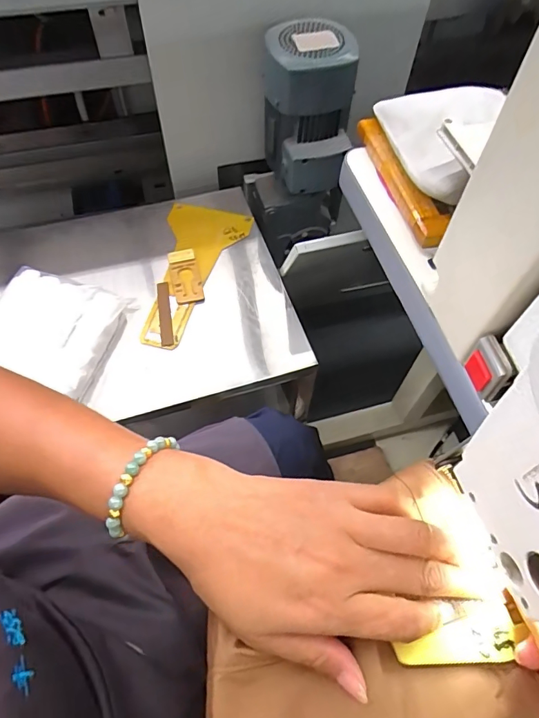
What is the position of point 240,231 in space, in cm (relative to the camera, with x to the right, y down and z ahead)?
(-5.8, -25.7, 91.2)

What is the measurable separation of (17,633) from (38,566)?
19.7 cm

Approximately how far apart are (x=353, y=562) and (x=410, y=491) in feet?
0.271

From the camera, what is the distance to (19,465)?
27.5 cm

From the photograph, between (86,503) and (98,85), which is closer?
(86,503)

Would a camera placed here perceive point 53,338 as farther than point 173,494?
Yes

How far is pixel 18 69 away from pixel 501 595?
100.8cm

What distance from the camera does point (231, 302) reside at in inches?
31.68

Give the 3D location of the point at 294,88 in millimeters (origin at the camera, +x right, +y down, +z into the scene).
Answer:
(41, -434, 728)

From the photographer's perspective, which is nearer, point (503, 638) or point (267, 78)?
point (503, 638)

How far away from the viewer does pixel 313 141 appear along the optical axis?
31.71 inches

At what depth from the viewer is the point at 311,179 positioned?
0.842 meters

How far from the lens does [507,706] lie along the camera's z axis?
8.96 inches

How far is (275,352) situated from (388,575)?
0.560 metres

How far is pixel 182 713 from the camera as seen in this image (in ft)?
1.241

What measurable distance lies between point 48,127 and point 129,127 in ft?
0.751

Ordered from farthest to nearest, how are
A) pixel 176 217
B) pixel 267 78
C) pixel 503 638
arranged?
1. pixel 176 217
2. pixel 267 78
3. pixel 503 638

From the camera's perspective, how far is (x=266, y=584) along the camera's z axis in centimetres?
22.1

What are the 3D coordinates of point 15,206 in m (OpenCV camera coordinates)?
(-0.716, -0.431, 1.281)

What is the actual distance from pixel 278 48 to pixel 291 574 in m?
0.786

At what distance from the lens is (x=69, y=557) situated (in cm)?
40.4

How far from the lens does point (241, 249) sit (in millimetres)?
880

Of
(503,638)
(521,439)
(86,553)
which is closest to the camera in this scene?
(521,439)
